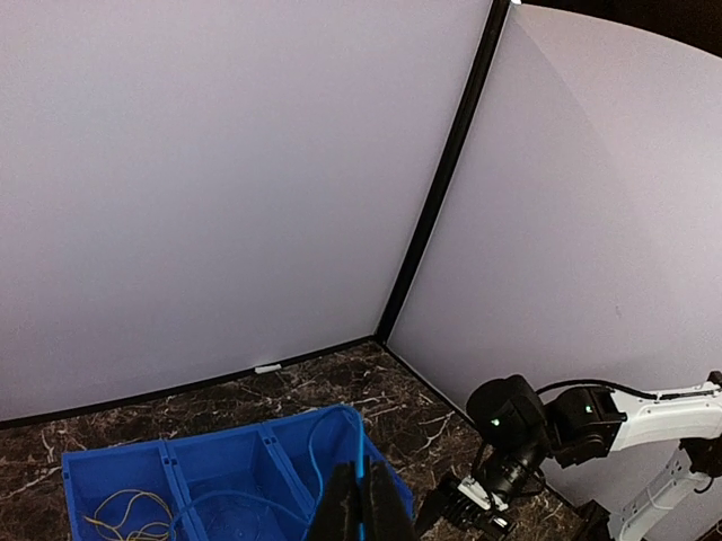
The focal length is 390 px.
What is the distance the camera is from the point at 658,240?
22.10 inches

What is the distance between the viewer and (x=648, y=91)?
1.731ft

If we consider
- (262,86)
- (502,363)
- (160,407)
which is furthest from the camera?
(502,363)

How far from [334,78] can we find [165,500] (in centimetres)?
73.2

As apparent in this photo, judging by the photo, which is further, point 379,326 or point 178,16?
point 379,326

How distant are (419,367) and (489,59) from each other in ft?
2.68

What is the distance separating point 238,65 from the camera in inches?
19.38

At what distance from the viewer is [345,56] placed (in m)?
0.59

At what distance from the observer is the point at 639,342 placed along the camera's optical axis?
1.972 feet

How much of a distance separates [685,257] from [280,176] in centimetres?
75.2

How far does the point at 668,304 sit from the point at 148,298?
93.2cm

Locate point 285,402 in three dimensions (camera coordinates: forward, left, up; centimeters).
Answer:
(74.8, 13.3, -26.5)

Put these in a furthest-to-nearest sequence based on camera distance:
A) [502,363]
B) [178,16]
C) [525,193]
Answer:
[502,363] > [525,193] > [178,16]

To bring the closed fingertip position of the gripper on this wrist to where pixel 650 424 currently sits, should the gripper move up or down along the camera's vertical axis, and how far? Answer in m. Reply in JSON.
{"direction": "down", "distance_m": 0.117}

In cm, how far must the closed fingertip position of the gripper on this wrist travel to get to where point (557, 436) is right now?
36.1

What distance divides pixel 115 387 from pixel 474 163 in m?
0.90

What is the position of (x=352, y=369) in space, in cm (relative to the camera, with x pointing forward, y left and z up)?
(90.9, -0.3, -23.2)

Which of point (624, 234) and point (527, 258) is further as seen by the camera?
point (527, 258)

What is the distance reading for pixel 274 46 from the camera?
50.9cm

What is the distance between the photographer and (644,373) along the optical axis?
1.941ft

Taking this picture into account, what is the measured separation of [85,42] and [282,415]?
2.318 feet

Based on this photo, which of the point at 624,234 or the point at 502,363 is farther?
the point at 502,363

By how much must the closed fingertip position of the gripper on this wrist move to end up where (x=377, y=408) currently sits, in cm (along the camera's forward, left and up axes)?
(71.5, -5.4, -24.2)

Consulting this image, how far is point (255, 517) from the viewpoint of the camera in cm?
50.1

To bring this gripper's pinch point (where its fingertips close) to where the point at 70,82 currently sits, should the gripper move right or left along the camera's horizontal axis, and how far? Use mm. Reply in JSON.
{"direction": "left", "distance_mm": 353}

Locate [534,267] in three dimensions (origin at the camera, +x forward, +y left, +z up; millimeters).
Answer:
(770, -393, 10)

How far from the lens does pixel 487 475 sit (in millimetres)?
365
